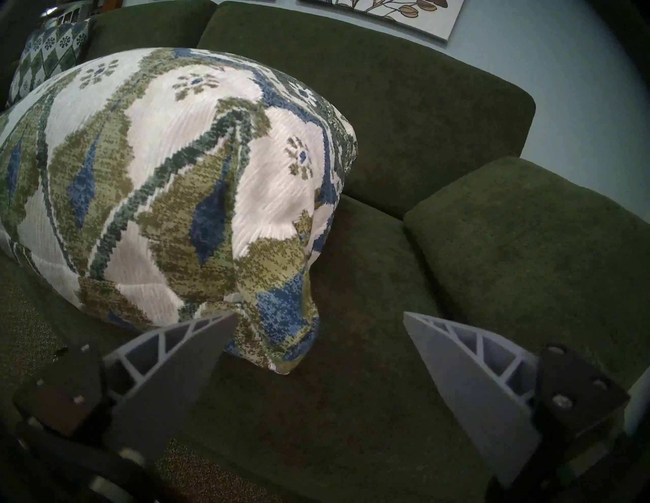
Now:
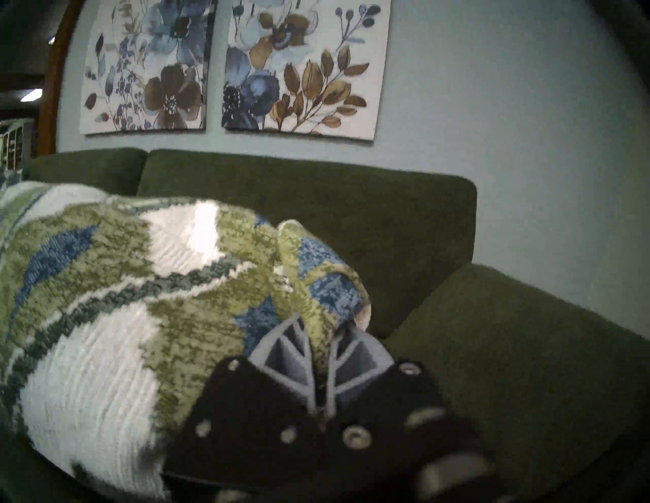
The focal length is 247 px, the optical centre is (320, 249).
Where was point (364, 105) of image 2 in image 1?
[445, 5]
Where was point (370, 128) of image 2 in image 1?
[446, 28]
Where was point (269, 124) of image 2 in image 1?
[343, 1]
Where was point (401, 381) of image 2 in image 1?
on the gripper
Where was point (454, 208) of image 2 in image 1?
[509, 113]
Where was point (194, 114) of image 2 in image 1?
out of view
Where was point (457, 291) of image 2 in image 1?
[491, 169]
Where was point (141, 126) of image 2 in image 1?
out of view
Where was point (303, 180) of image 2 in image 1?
[367, 45]
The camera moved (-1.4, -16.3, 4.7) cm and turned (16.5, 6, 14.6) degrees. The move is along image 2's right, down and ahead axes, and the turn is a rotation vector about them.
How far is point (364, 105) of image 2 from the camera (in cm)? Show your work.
In image 1: (445, 5)
Lens distortion: too large to triangulate
Estimated depth ≈ 86.3 cm
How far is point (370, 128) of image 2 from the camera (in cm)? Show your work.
In image 1: (446, 28)
Lens distortion: too large to triangulate
Estimated depth ≈ 88.8 cm
